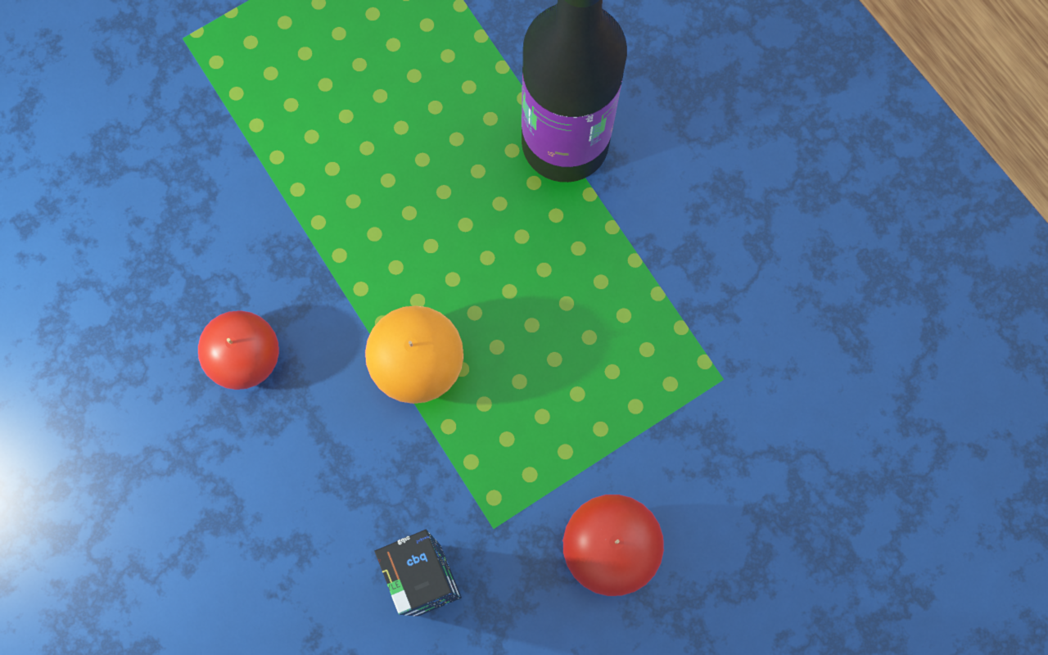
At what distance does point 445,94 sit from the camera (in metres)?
1.156

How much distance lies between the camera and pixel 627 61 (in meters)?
1.164

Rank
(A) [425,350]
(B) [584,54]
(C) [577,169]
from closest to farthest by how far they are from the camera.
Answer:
(B) [584,54], (A) [425,350], (C) [577,169]

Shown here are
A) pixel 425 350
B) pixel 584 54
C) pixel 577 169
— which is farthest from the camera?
pixel 577 169

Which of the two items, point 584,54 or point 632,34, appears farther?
point 632,34

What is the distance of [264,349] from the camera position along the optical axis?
3.466 feet

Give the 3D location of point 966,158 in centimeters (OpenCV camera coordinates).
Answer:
(38.1, -14.6, 114.7)

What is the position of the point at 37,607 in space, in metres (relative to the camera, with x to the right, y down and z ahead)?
(-0.387, 0.223, 1.059)

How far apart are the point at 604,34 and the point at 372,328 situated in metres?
0.306

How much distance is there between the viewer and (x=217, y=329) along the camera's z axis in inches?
41.45

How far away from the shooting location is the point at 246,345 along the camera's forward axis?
1048 millimetres

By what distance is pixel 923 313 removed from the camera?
1117 mm

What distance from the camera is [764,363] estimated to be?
43.57 inches

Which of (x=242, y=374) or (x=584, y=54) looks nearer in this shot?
(x=584, y=54)

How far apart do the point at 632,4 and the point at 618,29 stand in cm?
23.3

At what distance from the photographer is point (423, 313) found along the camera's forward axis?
1.051 m

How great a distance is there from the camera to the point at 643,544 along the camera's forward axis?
100.6 centimetres

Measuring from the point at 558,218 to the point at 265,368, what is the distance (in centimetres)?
27.6

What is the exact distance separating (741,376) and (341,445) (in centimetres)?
33.5

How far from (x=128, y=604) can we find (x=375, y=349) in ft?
0.936

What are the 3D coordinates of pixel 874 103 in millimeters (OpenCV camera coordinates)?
(305, -195, 1157)

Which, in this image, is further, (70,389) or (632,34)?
(632,34)

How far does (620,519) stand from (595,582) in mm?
52
